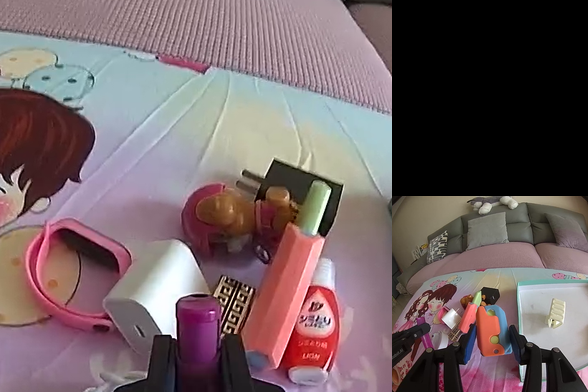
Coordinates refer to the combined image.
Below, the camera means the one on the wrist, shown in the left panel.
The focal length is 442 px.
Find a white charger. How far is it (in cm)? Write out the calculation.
Position in the image: (154, 299)
Edge pixels: (112, 321), (196, 261)
Size in pixels = sqrt((196 - 112)^2 + (321 - 261)^2) = 103 px
True size ≈ 4.8 cm
Depth = focal length * true size / size in pixels = 442 * 4.8 / 103 = 20.6 cm
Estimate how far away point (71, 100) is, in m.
0.318
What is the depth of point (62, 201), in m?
0.256
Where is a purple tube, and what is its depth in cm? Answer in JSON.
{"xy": [198, 388], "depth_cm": 10.4}
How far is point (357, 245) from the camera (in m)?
0.284
